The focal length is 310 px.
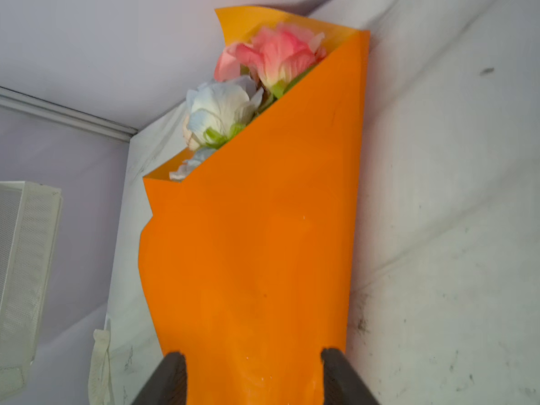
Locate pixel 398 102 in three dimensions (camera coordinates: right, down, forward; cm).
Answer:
(9.0, -6.7, 22.3)

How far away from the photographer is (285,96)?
239 mm

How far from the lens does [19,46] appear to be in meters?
0.420

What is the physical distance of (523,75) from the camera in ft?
0.565

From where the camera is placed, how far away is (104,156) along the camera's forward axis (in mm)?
696

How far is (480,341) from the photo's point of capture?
0.172m

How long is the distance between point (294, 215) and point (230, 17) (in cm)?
23.5

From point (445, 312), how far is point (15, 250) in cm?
57.3

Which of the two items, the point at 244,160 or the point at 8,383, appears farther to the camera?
the point at 8,383

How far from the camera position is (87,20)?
361 mm

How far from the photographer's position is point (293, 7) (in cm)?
31.8

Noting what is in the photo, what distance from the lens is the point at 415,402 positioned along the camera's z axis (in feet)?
0.625

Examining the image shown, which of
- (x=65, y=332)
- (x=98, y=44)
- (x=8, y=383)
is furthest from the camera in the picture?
(x=65, y=332)

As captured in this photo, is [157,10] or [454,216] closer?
[454,216]

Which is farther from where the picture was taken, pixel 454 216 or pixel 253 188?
pixel 253 188

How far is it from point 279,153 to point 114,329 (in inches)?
21.43

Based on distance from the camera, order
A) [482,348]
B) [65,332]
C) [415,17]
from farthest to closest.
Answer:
[65,332]
[415,17]
[482,348]

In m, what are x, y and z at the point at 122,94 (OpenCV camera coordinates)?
(-0.278, -0.191, 0.550)

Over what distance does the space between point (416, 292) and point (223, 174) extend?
0.537 feet

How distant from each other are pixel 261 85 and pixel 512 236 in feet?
0.690

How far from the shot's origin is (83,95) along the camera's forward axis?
56.3cm

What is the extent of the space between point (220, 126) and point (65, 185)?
54.7 cm

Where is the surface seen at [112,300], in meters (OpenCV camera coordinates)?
(-0.334, 0.191, 0.631)
